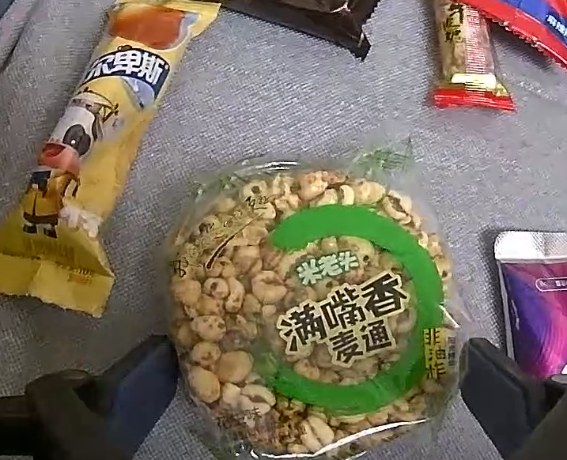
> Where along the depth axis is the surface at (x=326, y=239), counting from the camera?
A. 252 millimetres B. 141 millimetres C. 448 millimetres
B. 141 millimetres
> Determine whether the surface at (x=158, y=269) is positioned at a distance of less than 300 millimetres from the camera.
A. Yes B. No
A. Yes
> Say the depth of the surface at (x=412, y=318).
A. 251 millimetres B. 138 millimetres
B. 138 millimetres
